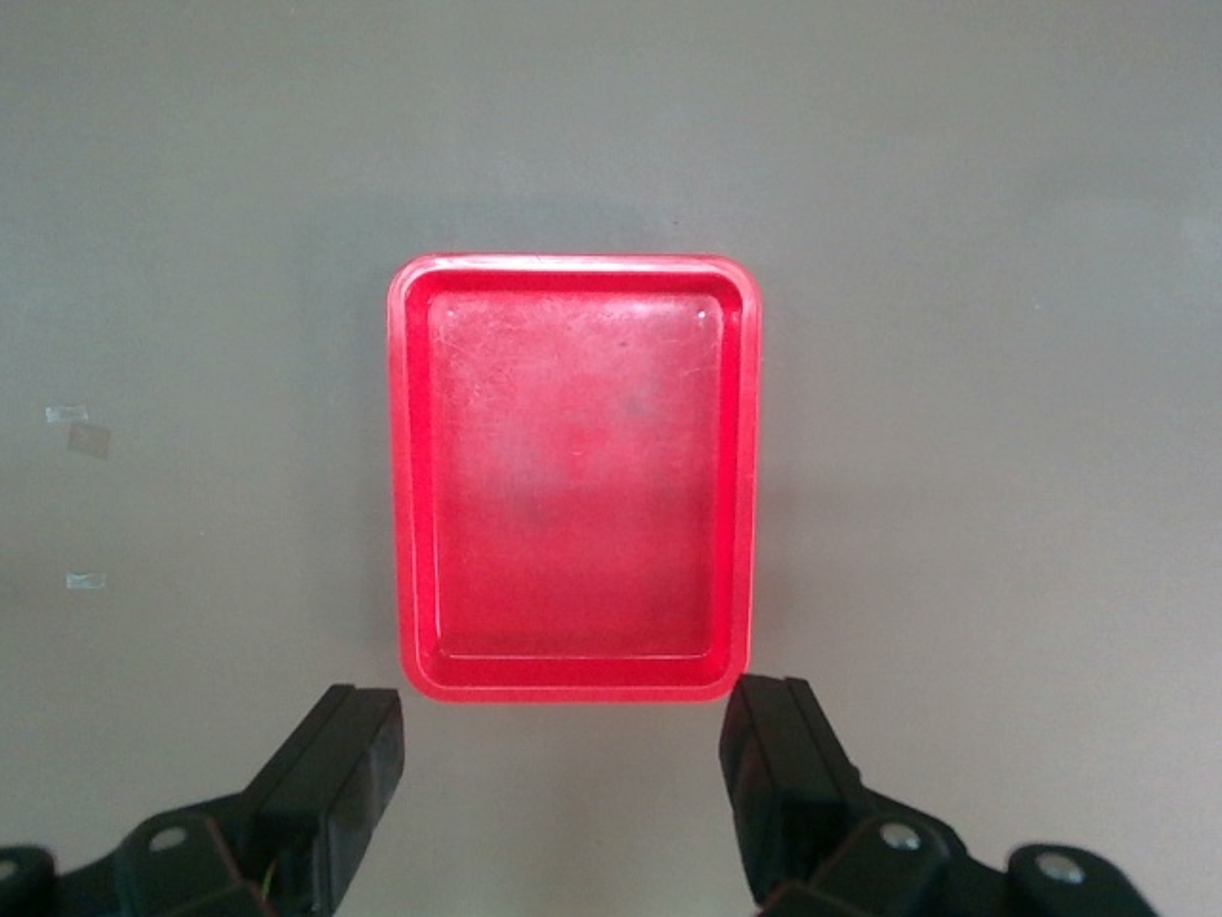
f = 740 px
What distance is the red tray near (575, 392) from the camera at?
56.0 centimetres or so.
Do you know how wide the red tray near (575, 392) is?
Around 26.5 centimetres across.
